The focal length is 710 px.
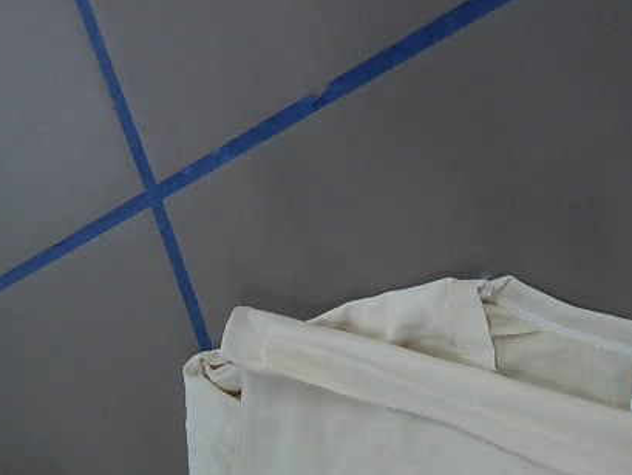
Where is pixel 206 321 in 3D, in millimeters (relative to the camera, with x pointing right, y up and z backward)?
(-65, -50, -426)

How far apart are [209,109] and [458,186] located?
0.505 ft

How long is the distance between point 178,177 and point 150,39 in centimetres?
8.3

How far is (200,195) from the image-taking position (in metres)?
0.42

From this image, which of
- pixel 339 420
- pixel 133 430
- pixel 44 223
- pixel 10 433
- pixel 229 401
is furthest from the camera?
pixel 10 433

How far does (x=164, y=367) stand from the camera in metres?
0.45

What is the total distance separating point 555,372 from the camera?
321mm

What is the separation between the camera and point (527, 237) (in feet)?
1.07

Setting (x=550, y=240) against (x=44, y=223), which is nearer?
(x=550, y=240)

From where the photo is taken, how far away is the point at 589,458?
304 millimetres

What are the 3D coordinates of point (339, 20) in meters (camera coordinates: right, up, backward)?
(0.012, 0.107, -0.361)

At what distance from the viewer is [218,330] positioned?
0.42 metres

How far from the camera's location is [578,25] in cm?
31.0

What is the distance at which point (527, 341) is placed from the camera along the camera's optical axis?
0.33 metres

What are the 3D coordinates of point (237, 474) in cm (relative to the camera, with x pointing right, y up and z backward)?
(-4.6, -13.7, -40.8)

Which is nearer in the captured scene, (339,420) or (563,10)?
(563,10)

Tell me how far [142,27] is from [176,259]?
139mm

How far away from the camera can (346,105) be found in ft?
1.20

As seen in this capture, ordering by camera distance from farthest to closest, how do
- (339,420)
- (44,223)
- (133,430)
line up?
1. (44,223)
2. (133,430)
3. (339,420)

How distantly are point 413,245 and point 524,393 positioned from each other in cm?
8.9

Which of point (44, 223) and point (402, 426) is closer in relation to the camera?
point (402, 426)

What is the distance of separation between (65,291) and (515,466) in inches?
12.52

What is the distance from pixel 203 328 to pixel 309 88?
0.513ft
